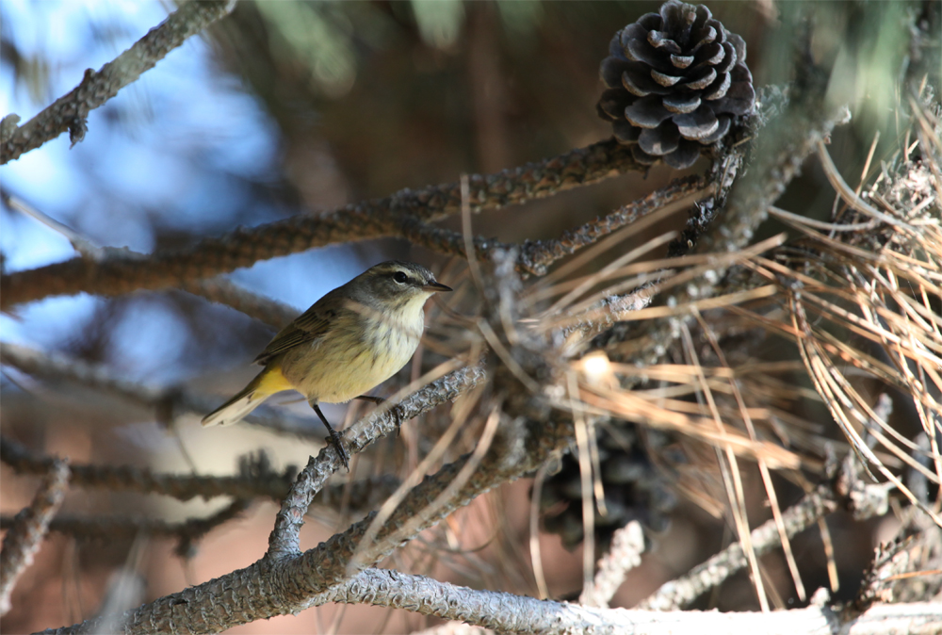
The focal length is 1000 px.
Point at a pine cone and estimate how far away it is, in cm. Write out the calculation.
Pixel: (618, 487)
Edge pixels: (544, 516), (666, 475)
Size in pixels = sqrt((666 - 544)**2 + (516 - 475)**2) = 129 px
Physical size ~ 6.2 cm
Distance = focal length * physical size / size in pixels = 1000 * 6.2 / 129 = 48.1 cm
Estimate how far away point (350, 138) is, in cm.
66.8
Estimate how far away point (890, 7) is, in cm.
31.6
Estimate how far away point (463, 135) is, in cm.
63.9
